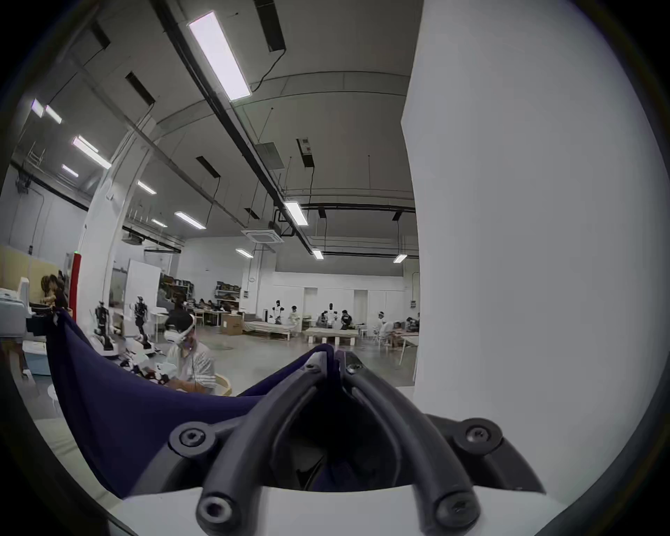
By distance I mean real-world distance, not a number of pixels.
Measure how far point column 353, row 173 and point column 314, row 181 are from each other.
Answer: 1.35 metres.
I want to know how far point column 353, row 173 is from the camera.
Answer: 5.61 metres.
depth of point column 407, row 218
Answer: 8.29 metres.
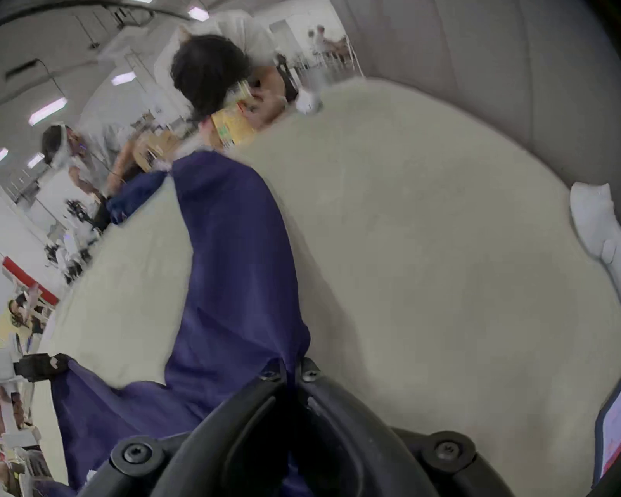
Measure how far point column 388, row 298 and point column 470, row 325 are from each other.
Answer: 0.06 metres.
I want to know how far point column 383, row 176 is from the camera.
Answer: 0.23 metres.
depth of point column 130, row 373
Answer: 0.18 metres.
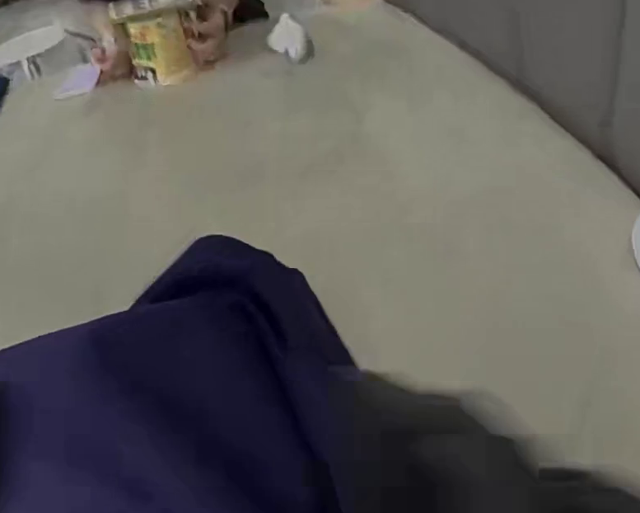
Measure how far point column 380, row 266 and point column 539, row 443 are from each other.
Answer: 0.17 metres.
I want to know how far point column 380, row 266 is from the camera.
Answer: 0.35 metres.
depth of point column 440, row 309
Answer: 0.32 metres.
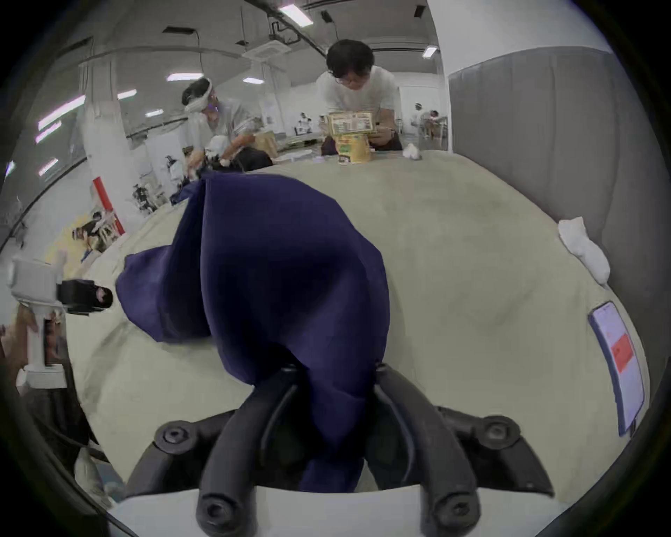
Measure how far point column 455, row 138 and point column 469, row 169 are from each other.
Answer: 0.33 metres.
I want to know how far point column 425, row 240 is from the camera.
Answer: 0.23 metres.
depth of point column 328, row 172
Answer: 0.55 metres.
